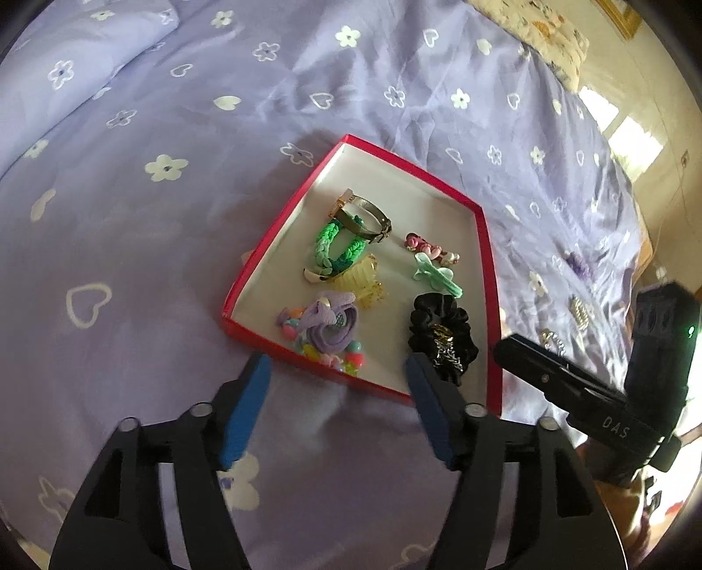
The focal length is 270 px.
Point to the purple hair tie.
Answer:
(329,325)

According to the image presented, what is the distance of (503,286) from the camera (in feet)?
0.964

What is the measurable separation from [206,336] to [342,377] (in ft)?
0.282

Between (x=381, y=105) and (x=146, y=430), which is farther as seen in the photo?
(x=381, y=105)

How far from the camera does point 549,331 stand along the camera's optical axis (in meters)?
0.281

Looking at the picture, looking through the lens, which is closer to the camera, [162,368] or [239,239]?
[162,368]

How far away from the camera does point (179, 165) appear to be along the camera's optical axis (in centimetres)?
20.8

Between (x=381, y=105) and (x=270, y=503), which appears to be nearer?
(x=270, y=503)

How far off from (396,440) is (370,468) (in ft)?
0.087

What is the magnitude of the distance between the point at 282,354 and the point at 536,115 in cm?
69.1

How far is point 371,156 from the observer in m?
0.322

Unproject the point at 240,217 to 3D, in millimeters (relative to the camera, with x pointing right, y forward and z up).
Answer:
(-80, 206, 58)

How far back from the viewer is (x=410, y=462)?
141mm

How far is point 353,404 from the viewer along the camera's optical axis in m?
0.163

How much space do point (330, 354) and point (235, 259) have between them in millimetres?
97

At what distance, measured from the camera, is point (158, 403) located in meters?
0.114

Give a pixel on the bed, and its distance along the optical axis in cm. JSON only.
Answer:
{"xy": [176, 211], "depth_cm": 18.5}

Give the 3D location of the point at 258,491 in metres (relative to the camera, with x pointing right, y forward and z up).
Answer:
(-0.043, 0.110, -0.108)

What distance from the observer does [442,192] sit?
0.333 m

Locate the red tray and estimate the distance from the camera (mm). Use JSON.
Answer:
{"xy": [483, 246], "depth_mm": 292}
